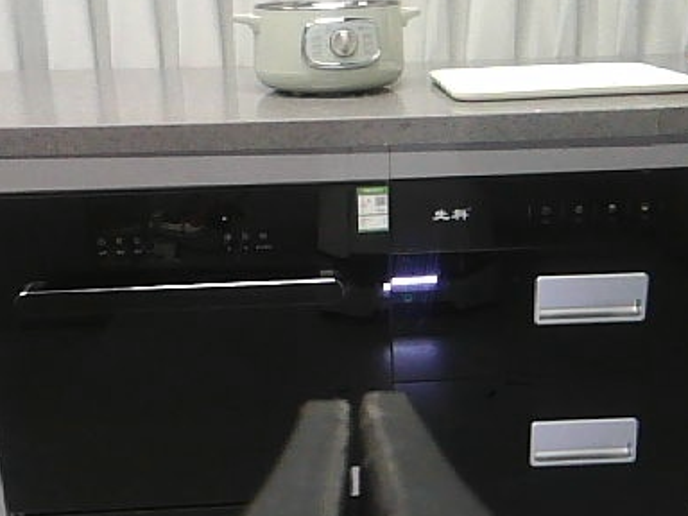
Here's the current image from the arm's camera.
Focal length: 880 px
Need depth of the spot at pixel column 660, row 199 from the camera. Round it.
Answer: 125 cm
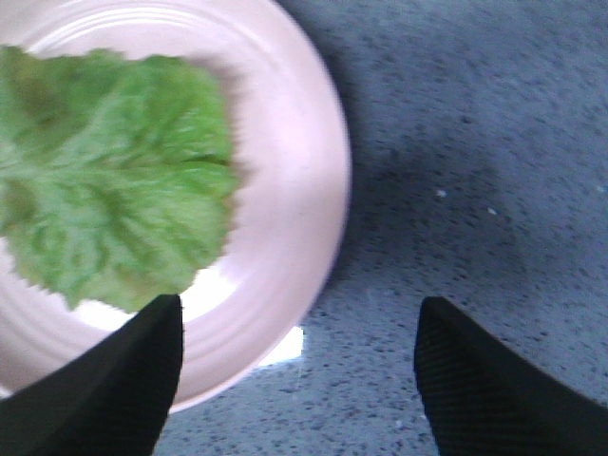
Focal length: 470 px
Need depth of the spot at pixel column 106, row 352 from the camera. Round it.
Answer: 9 cm
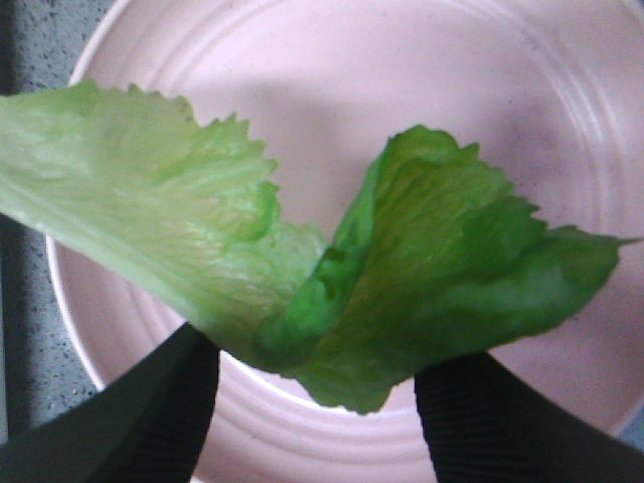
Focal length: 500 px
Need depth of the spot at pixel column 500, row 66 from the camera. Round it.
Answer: 16 cm
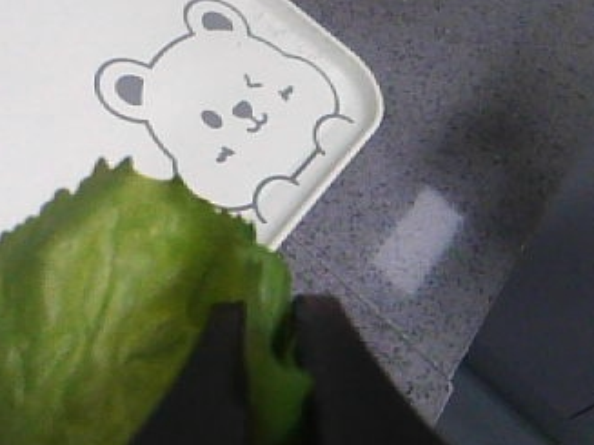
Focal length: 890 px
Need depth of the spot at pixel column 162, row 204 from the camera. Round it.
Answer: 14 cm
